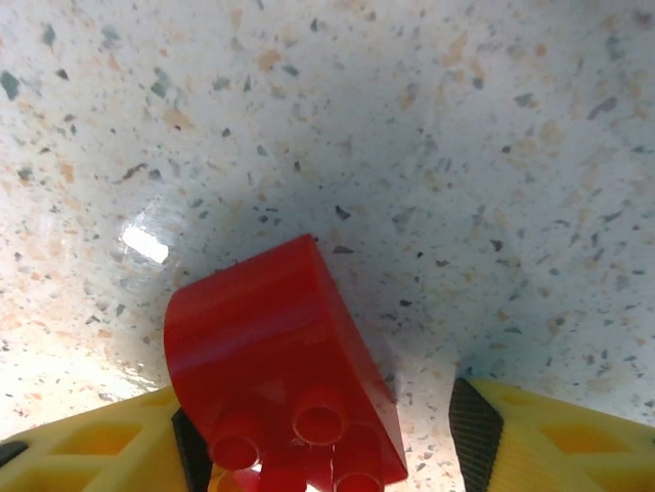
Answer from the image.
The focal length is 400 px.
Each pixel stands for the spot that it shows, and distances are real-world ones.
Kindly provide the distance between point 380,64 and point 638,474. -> About 2.9 inches.
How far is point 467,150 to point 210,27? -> About 1.9 inches.
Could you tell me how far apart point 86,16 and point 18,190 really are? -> About 1.4 inches.
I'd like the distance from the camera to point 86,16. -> About 2.6 inches.
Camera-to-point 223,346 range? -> About 2.6 inches.
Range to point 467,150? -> About 2.8 inches.
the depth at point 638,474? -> About 2.2 inches.
